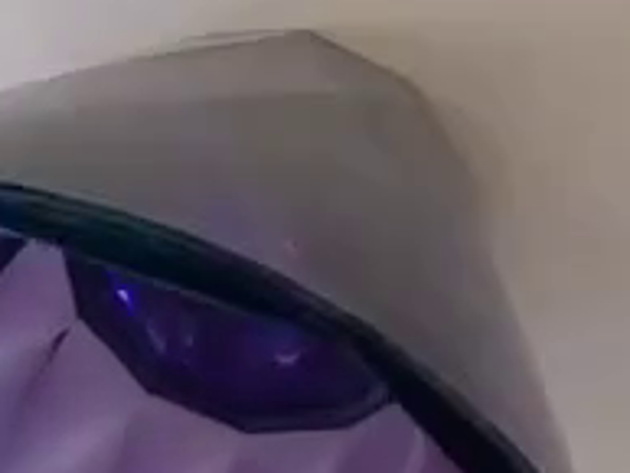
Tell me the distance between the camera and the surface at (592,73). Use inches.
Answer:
The camera sees the surface at (592,73) at a depth of 6.1 inches.
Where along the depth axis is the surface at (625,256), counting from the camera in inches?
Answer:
The camera's distance to the surface at (625,256) comes out to 6.4 inches.
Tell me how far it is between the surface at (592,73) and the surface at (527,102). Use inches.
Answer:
The surface at (592,73) and the surface at (527,102) are 0.4 inches apart.
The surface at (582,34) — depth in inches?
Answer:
Seen from the camera, the surface at (582,34) lies at a depth of 6.1 inches.
